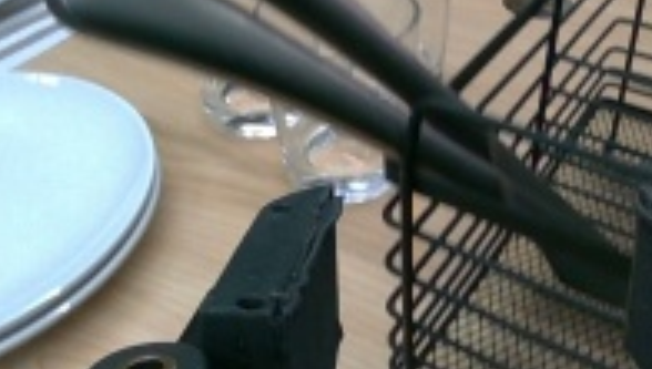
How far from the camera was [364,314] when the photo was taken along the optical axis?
0.972 feet

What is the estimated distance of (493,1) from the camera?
501mm

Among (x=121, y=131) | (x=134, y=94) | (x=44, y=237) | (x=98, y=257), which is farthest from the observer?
(x=134, y=94)

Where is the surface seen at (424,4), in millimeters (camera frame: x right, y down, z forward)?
(51, -92, 367)

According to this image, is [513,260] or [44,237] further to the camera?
[44,237]

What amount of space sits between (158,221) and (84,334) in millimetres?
67

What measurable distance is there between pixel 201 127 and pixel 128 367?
1.130ft

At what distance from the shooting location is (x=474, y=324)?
0.934ft

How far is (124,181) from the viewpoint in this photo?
35.0 centimetres

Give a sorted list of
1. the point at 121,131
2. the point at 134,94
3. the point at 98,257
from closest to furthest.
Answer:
the point at 98,257, the point at 121,131, the point at 134,94

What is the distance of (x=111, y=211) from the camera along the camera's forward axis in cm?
33.5

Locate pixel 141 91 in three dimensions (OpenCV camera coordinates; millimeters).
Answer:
(-106, -54, 441)

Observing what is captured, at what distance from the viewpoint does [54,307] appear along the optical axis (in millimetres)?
290

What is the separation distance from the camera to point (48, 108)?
0.404m

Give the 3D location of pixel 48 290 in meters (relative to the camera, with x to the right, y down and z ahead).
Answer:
(-0.104, 0.040, 0.289)

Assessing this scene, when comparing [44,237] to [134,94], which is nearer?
[44,237]

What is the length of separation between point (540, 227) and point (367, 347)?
0.403 ft

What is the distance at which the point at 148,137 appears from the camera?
0.360 m

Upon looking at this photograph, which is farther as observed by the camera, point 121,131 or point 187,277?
point 121,131

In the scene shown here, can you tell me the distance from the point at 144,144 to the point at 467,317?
0.175m

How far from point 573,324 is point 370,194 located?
0.115 meters

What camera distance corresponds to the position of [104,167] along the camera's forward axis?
366mm

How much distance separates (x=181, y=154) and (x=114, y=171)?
4.1cm
